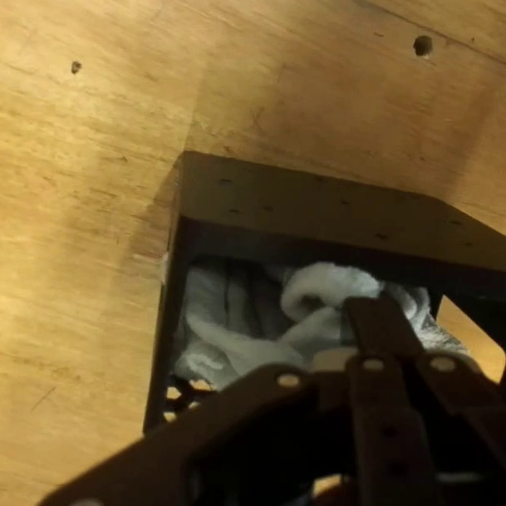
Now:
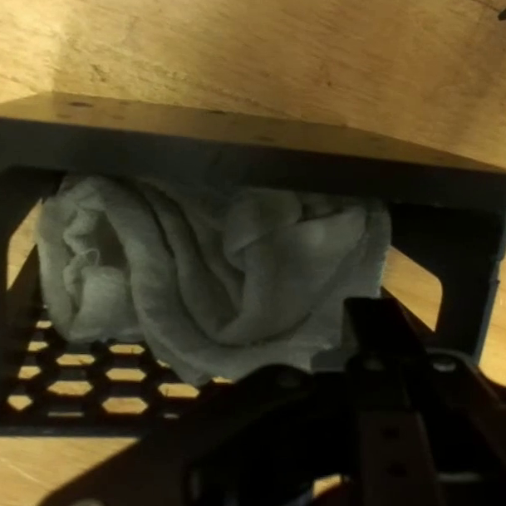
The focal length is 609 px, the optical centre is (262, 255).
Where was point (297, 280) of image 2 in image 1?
hidden
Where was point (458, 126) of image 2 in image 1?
out of view
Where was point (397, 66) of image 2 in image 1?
[482, 142]
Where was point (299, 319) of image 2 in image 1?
hidden
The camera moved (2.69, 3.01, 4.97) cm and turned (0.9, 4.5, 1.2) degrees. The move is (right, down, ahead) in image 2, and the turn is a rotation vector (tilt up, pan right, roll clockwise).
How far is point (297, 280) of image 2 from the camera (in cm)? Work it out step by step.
Match in image 1: hidden, so can't triangulate
Depth by eye: about 19.3 cm
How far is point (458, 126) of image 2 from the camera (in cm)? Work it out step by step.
Match in image 1: out of view, so can't triangulate
Depth by eye: about 29.2 cm
